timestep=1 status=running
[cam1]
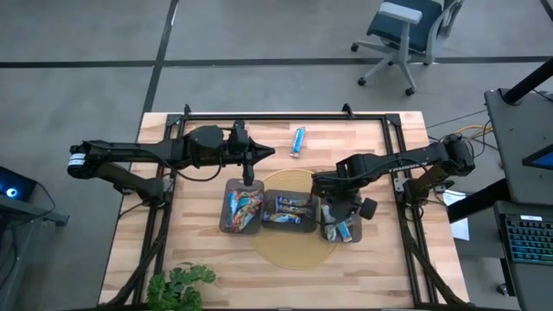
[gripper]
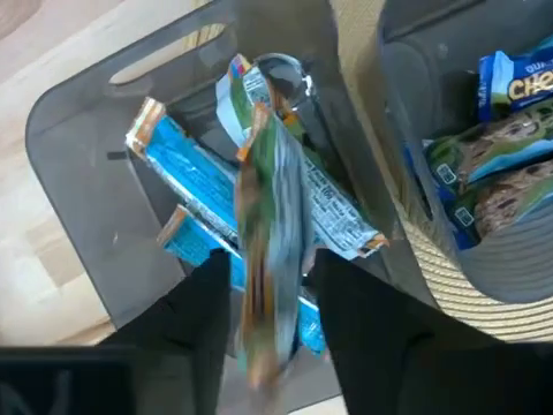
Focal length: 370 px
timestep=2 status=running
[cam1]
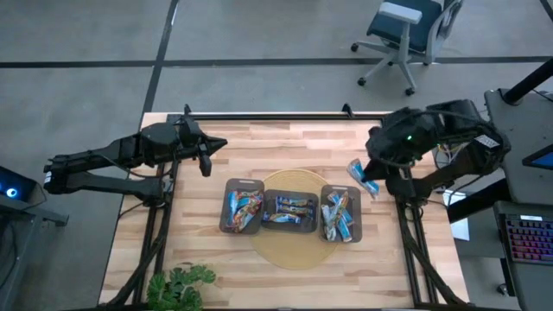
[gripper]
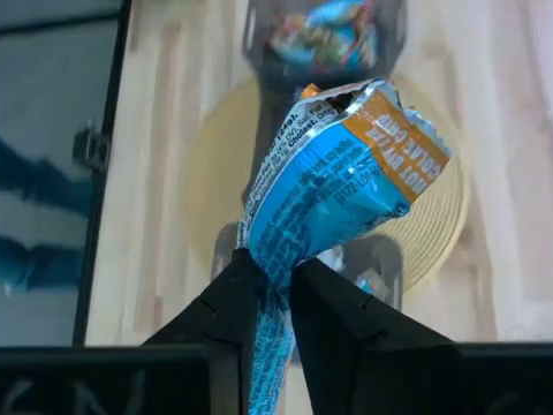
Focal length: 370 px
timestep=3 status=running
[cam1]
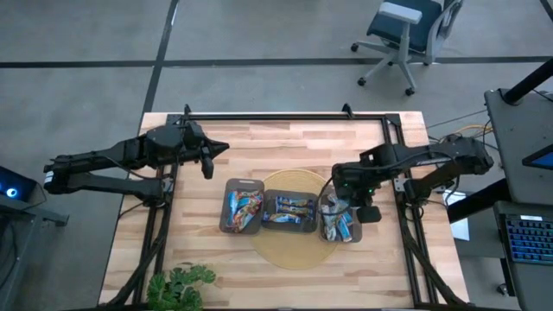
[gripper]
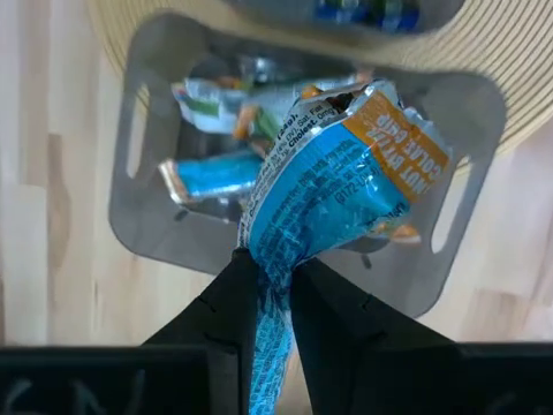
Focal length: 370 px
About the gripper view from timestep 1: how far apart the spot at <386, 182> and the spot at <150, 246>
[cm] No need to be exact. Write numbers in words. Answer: sixteen centimetres
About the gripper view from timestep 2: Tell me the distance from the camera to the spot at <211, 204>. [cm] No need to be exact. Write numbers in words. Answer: fifty-one centimetres
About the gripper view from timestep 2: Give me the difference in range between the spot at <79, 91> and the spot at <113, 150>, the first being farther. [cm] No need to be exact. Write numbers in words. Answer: one hundred seven centimetres
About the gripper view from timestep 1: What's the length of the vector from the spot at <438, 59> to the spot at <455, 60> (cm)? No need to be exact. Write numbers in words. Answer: one centimetre
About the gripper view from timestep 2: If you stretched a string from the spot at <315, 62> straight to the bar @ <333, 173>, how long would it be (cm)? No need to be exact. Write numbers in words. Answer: forty-four centimetres
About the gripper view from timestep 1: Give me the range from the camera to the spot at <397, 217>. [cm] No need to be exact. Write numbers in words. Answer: twenty-four centimetres
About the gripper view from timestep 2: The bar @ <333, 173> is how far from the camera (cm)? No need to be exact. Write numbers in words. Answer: nine centimetres
